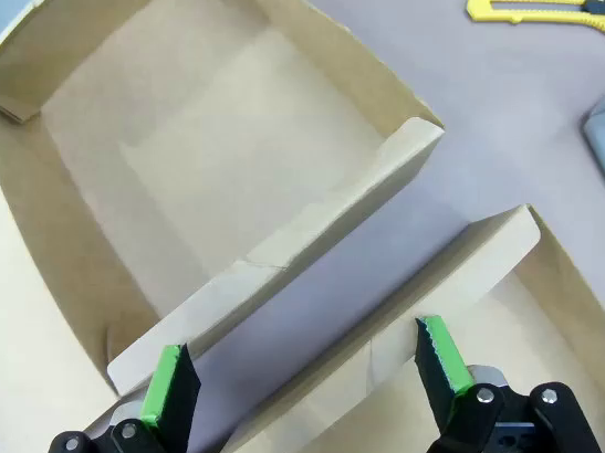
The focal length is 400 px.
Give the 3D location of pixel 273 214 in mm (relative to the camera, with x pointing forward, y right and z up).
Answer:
(249, -18, 7)

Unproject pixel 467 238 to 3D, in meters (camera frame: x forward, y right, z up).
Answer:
(0.200, 0.087, -0.006)

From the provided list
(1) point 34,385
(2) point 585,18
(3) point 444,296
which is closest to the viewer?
(3) point 444,296

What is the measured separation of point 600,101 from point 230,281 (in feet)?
0.929

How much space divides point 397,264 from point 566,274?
103 mm

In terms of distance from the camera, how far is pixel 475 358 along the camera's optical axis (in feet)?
0.750

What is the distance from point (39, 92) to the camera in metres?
0.261

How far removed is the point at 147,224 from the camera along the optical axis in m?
0.258

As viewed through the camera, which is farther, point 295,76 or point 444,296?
point 295,76

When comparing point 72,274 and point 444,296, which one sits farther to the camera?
point 72,274

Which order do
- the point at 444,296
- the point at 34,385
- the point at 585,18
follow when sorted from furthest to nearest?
the point at 585,18 → the point at 34,385 → the point at 444,296

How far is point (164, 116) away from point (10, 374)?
19.9 cm

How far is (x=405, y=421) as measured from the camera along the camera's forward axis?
0.229 metres

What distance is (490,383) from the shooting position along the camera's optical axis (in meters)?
0.096

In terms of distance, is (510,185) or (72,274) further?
(510,185)

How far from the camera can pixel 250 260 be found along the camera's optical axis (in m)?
0.157

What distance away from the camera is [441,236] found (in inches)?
9.38

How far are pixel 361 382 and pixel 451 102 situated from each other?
0.189m

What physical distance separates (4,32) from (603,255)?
1.442ft

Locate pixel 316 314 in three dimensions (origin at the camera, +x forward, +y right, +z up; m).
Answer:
(0.243, 0.009, -0.054)

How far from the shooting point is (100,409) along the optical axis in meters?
0.160

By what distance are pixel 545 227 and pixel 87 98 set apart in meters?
0.315

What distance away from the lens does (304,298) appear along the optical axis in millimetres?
245
